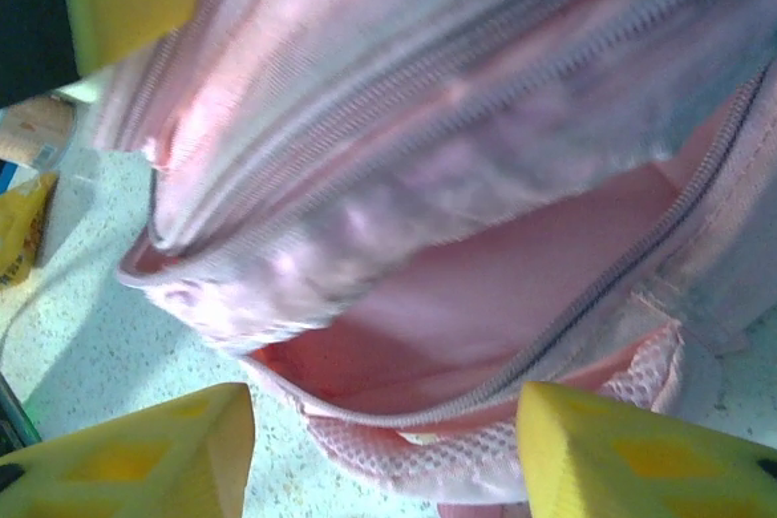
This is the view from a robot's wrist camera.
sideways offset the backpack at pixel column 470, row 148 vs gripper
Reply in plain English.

Lining my fingers up with the backpack at pixel column 470, row 148 takes a sideways move of 1.8 centimetres to the right.

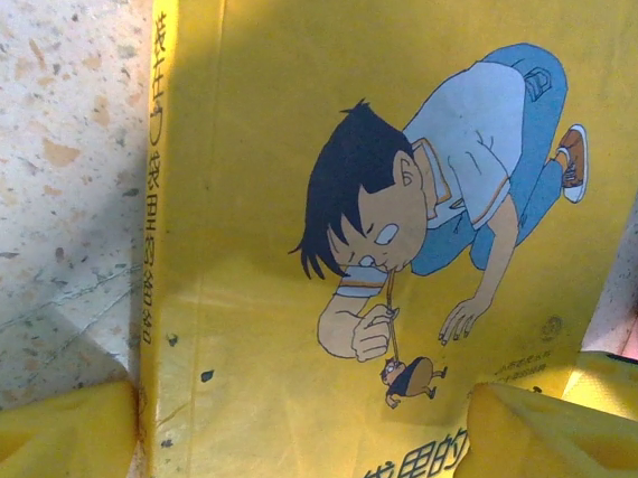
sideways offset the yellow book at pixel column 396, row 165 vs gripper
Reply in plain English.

Lining my fingers up with the yellow book at pixel column 396, row 165 takes a sideways move of 2.0 centimetres to the right.

